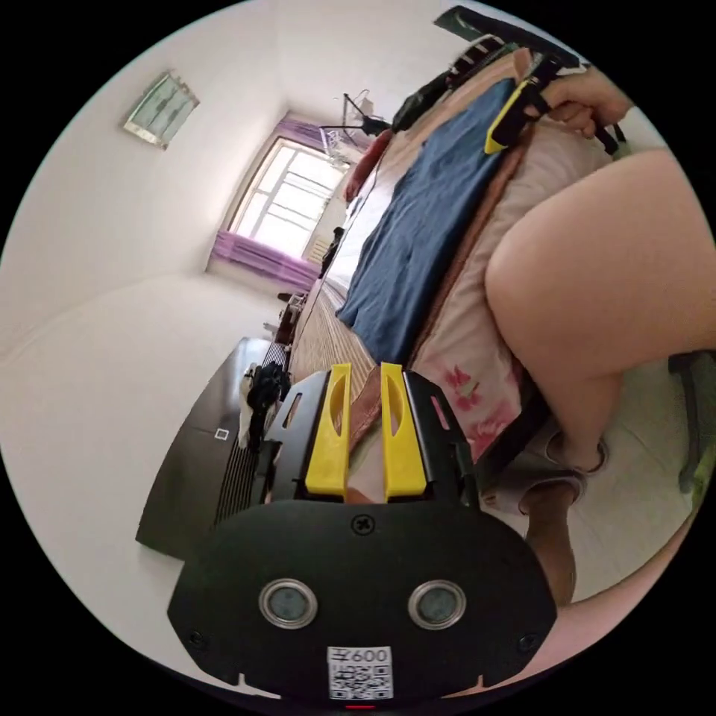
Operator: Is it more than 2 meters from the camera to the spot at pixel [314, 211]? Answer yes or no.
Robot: yes
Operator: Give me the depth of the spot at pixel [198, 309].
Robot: 2.73 meters
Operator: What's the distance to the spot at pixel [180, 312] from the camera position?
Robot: 2.44 meters
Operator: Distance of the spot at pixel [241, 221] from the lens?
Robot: 3.72 meters
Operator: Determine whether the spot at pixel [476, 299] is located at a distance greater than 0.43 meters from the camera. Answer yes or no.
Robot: no
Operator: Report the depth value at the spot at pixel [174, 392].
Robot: 1.51 meters
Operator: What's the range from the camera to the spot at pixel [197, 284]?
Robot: 3.29 meters
